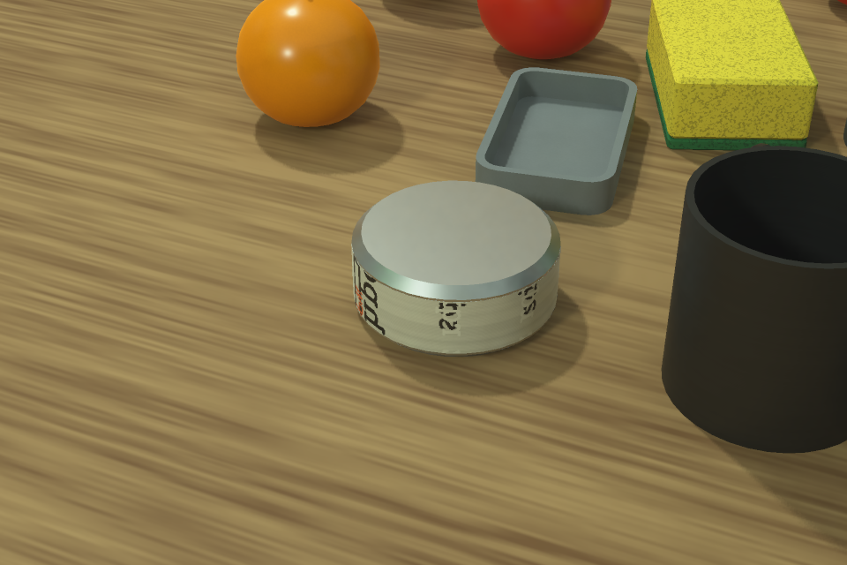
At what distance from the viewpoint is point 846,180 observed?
1.582 ft

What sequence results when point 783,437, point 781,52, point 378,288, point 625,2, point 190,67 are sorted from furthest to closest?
point 625,2, point 190,67, point 781,52, point 378,288, point 783,437

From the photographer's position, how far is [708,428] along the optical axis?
478mm

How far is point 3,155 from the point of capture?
645 mm

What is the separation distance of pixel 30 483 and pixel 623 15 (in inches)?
18.61

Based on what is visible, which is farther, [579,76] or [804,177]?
[579,76]

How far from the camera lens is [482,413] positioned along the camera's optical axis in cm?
48.8

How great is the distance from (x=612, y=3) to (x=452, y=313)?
364 mm

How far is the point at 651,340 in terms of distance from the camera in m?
0.52

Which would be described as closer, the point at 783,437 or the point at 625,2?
the point at 783,437

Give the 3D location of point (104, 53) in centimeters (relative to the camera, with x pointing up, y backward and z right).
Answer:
(13.0, -73.9, -18.1)

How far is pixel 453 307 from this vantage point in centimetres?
49.6

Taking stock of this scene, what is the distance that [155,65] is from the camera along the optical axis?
2.382 ft

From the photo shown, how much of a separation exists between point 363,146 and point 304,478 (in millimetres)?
237

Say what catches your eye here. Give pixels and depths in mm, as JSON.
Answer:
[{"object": "sponge", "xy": [729, 74], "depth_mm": 630}, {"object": "tray", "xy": [559, 139], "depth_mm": 651}]

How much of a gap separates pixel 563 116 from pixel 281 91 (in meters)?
0.15

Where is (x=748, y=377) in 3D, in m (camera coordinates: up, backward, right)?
(-0.033, -0.455, 0.114)

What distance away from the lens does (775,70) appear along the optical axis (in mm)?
633
